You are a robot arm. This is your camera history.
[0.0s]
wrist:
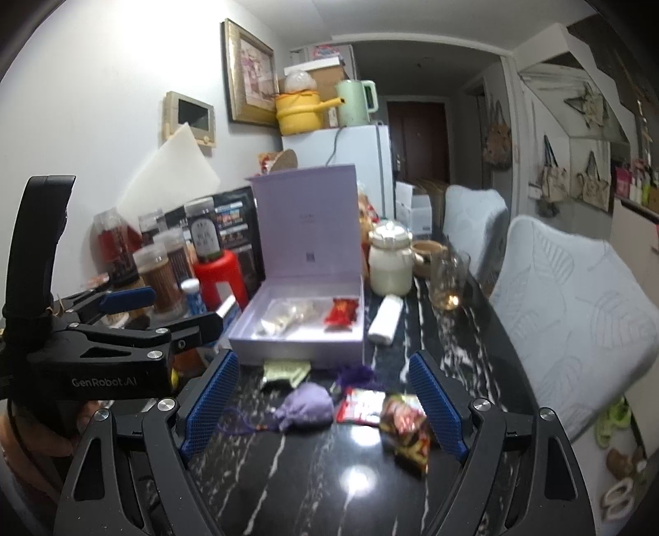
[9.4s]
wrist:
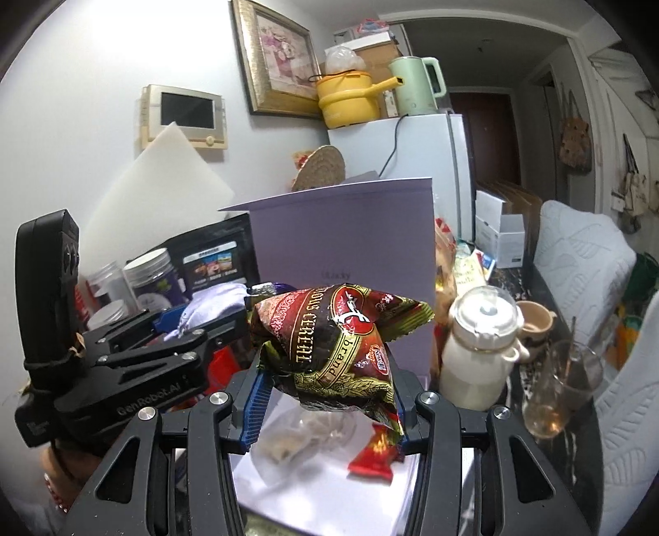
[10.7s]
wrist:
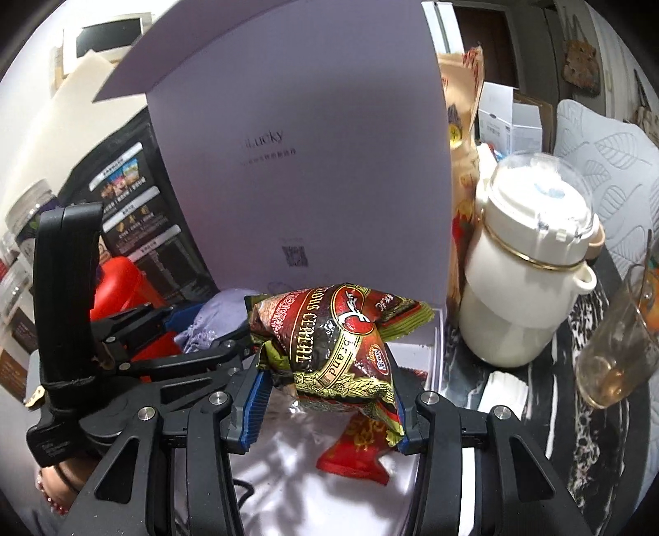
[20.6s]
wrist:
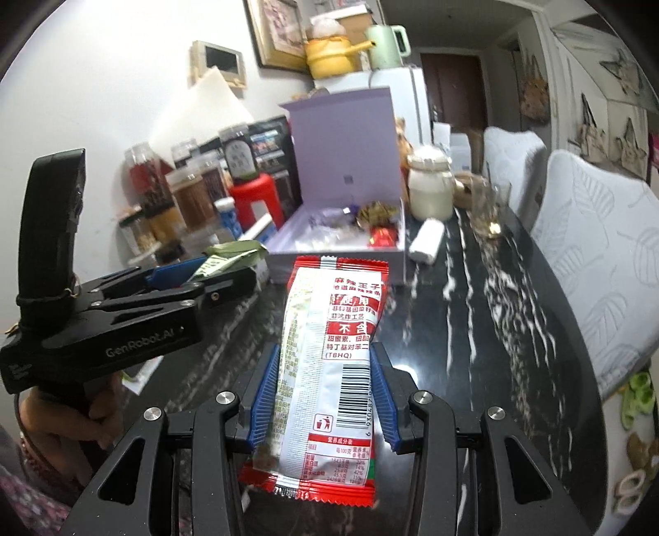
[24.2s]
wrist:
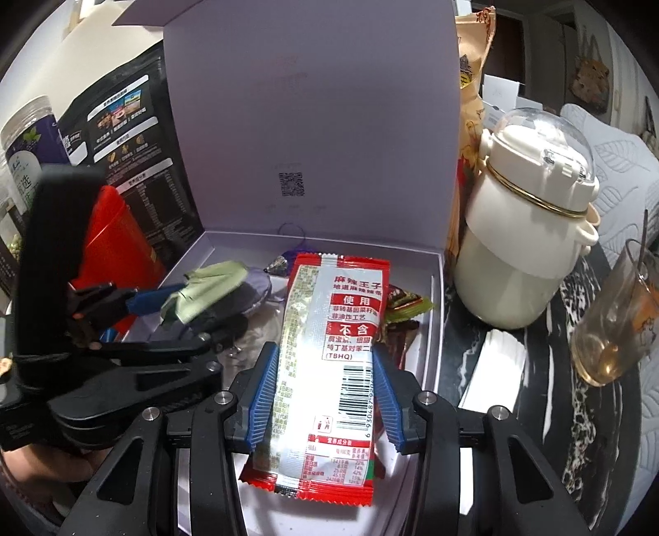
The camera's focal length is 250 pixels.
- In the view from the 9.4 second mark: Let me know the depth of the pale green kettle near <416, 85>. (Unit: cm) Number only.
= 65.4
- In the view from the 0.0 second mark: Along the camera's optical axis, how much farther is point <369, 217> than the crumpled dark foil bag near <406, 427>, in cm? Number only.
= 31.6
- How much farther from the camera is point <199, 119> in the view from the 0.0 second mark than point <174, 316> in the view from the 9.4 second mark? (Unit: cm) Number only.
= 42.3
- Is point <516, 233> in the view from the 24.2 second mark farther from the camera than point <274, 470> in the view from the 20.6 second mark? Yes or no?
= yes
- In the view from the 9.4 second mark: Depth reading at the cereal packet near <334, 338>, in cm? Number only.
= 8.3
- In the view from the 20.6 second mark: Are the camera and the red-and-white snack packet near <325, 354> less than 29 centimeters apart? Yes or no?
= yes
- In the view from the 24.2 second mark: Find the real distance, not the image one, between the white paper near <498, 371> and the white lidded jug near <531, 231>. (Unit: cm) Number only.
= 9.5
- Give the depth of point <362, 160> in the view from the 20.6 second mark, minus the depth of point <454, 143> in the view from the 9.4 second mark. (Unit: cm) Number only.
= -21.2
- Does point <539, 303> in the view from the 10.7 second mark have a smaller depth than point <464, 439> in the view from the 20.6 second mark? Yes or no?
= no
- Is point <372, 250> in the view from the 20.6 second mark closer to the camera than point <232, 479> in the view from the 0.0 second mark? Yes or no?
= no
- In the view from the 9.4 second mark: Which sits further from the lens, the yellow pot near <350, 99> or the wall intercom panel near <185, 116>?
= yellow pot
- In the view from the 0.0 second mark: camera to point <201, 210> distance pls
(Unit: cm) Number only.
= 40.8
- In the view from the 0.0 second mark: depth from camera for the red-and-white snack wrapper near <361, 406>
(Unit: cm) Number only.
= 30.9
